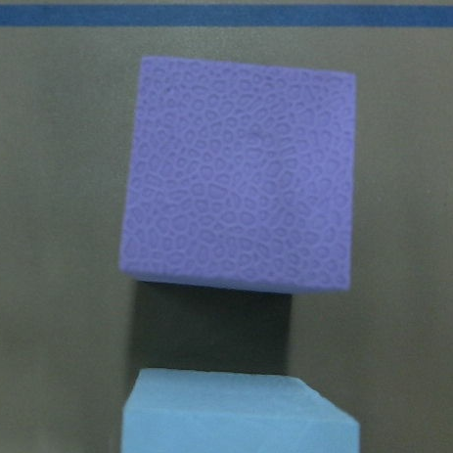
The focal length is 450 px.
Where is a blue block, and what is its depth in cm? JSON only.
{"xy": [237, 423], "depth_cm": 11.3}
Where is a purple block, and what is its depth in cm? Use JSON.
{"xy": [242, 176], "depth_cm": 12.0}
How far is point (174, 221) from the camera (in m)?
0.119
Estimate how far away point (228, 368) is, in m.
0.172
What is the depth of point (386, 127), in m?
0.185
